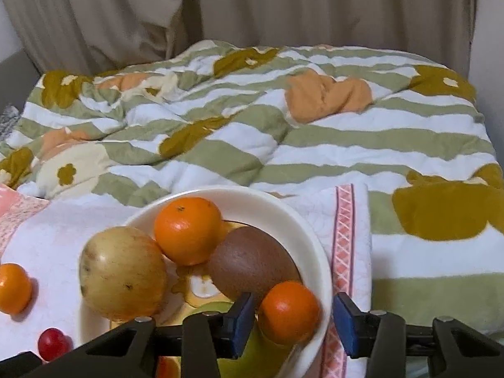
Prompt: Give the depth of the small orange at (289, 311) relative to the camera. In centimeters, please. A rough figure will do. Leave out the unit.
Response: 17

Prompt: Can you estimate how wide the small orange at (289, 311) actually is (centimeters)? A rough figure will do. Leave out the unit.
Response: 4

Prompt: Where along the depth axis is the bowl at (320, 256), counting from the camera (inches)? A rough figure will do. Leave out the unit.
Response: 8

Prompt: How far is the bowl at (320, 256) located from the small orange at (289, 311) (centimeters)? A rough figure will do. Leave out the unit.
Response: 5

